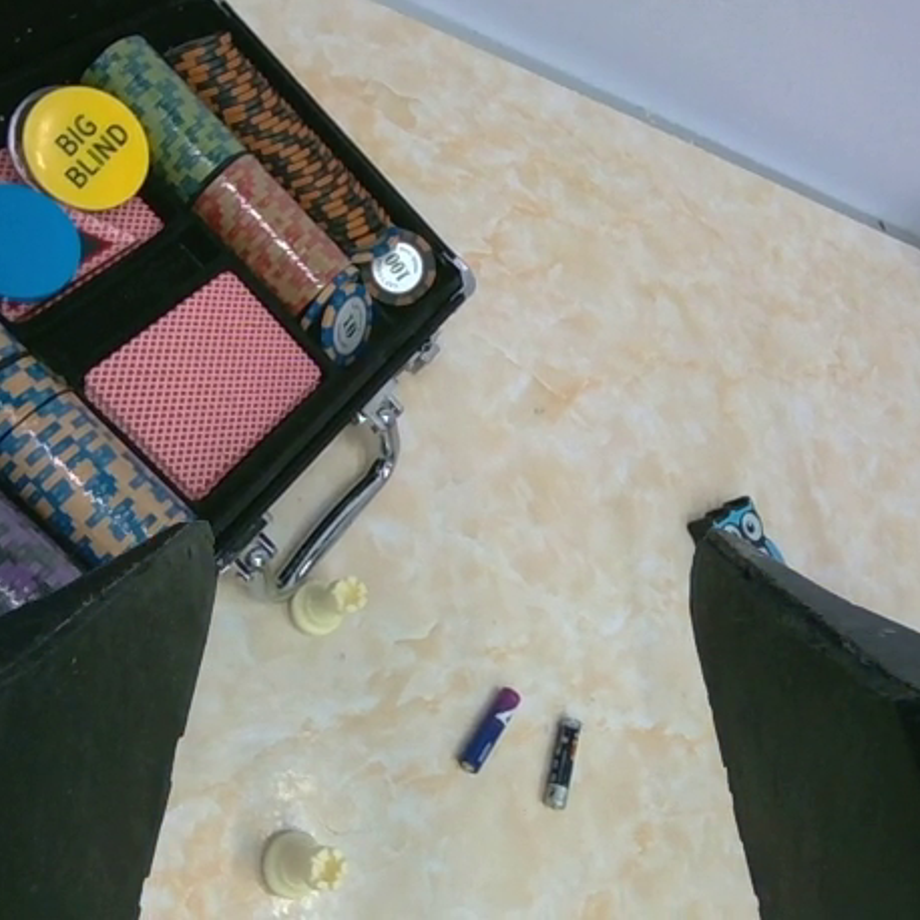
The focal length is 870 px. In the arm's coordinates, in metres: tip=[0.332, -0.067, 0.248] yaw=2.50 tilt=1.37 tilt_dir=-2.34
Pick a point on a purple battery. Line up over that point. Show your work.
Purple battery: at (503, 708)
Where the gripper would land: (119, 724)
Gap right in the image: about 0.173 m
Gap up in the image: about 0.021 m
Image right, in the arm's axes = (cos(yaw), sin(yaw)) = (cos(2.50), sin(2.50)) = (-0.801, 0.598)
Image up, in the arm's axes = (-sin(yaw), cos(yaw)) = (-0.598, -0.801)
Move = gap right * image right + gap up * image up = 0.173 * (-0.801, 0.598) + 0.021 * (-0.598, -0.801) = (-0.151, 0.087) m
Goal = tip + move = (0.332, -0.067) + (-0.151, 0.087) = (0.181, 0.020) m
Length of the move = sqrt((-0.151)^2 + 0.087^2) = 0.174 m
Already lined up (within 0.02 m)? 0.174 >= 0.02, so no
